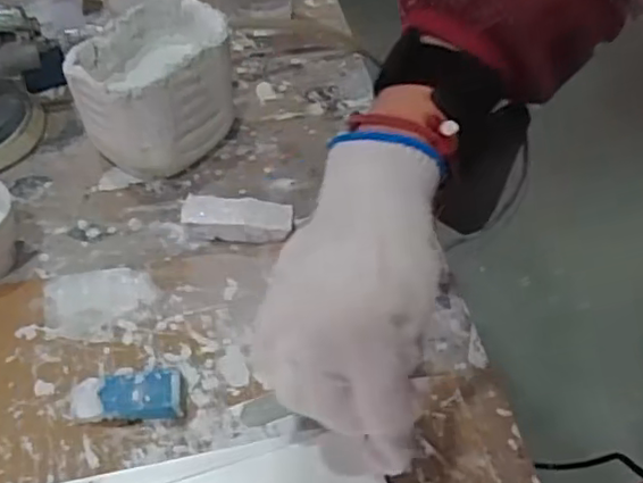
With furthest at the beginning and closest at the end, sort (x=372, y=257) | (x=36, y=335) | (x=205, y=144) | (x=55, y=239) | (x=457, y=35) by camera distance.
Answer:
(x=205, y=144), (x=55, y=239), (x=36, y=335), (x=457, y=35), (x=372, y=257)

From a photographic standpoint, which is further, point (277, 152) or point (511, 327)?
point (511, 327)

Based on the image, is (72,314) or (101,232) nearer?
(72,314)

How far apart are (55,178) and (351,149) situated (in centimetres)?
29.0

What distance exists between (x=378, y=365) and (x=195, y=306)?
18.9 cm

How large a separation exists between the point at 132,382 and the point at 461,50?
24.2cm

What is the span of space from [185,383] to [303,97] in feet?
0.955

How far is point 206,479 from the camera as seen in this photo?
1.014 ft

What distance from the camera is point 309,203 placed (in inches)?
20.22

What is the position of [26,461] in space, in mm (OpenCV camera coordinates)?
(-162, 121, 362)

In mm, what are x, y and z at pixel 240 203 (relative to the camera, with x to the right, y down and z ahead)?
(-57, -24, 483)

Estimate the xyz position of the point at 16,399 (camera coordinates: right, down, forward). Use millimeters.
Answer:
(-178, 92, 388)

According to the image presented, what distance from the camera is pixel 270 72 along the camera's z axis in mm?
625

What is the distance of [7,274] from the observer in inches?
17.93

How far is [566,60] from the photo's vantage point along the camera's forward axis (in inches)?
13.75

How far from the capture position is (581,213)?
1560mm

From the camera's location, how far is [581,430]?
1242mm

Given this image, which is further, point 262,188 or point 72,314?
point 262,188

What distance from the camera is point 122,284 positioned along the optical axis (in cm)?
44.7

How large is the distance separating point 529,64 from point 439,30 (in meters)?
0.047

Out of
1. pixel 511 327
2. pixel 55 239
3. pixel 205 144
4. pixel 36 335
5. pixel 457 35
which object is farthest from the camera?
pixel 511 327

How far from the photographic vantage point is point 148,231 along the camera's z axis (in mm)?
490

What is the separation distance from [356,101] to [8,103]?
27.2cm
